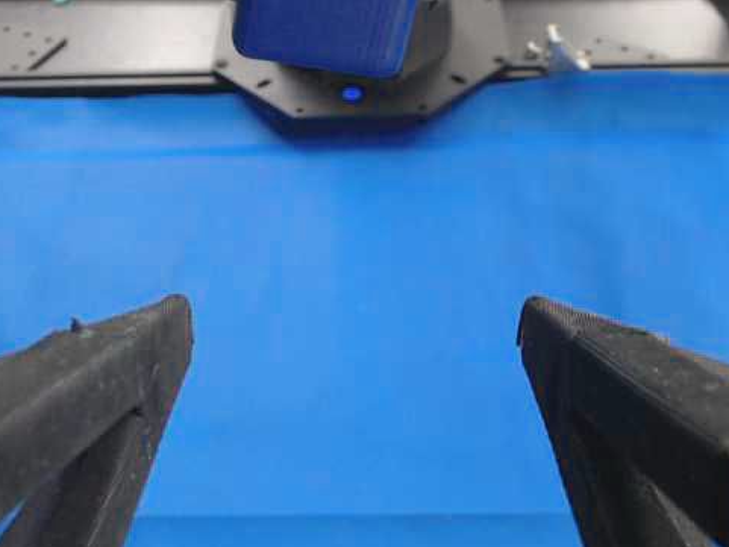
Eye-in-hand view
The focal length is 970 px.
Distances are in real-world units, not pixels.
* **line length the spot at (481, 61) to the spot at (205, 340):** 27 centimetres
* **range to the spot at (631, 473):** 13 centimetres
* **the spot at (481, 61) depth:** 64 centimetres
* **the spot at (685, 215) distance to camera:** 57 centimetres
